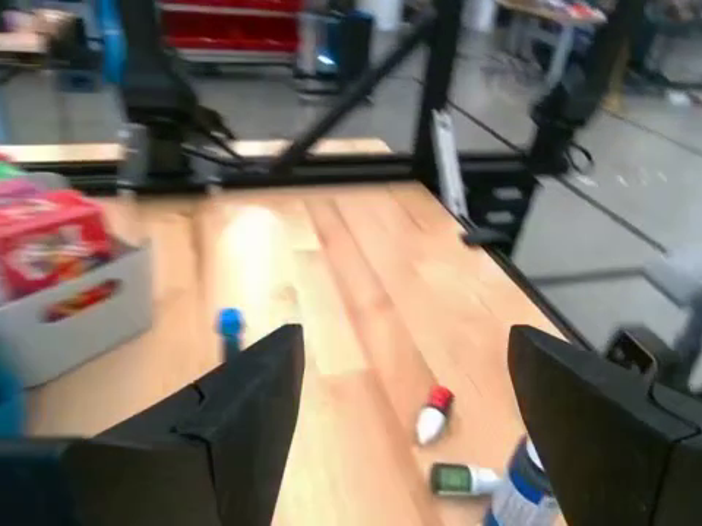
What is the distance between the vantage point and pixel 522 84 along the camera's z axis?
15.825 feet

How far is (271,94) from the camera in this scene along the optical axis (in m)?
3.856

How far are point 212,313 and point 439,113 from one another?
432 millimetres

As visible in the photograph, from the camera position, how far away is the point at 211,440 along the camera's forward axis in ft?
0.198

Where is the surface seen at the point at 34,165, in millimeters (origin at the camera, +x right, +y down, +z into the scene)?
(-417, -128, 634)

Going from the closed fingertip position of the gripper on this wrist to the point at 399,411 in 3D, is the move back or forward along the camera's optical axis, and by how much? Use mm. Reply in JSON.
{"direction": "forward", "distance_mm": 256}

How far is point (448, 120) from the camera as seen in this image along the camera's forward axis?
684 mm

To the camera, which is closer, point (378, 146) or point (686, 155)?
point (378, 146)

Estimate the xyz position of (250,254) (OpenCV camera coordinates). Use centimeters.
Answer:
(-11.0, -0.9, 52.7)

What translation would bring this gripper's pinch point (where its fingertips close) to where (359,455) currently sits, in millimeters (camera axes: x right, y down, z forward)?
(-8, 115, 221)

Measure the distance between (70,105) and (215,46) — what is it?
139.7 centimetres

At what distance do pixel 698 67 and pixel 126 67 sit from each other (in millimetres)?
5787

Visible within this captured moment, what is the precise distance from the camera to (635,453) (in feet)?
0.205

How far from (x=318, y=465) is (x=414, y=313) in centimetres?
19.1

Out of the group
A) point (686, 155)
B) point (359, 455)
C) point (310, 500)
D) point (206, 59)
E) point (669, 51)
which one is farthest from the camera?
point (669, 51)

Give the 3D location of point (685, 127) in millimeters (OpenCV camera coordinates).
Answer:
(2785, -1128, 3827)

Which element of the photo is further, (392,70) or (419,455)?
(392,70)

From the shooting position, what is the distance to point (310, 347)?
416mm

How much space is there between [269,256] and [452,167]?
30.3cm

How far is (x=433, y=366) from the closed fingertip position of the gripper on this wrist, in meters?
0.313

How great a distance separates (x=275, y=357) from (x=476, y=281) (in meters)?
0.463

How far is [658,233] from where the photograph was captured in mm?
2406

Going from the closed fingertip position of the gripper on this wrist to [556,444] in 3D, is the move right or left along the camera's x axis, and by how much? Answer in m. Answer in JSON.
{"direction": "right", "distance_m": 0.023}

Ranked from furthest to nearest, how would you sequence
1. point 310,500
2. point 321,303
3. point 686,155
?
point 686,155
point 321,303
point 310,500

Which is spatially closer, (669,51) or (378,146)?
(378,146)

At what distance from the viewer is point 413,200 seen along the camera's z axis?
68.0cm

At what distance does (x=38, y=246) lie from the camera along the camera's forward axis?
1.042 ft
